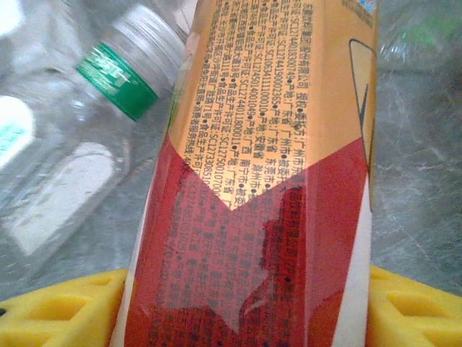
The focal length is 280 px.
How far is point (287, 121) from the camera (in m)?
0.068
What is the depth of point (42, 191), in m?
0.160
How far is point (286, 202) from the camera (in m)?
0.064
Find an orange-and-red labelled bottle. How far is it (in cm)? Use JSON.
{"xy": [260, 181], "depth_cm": 6.6}
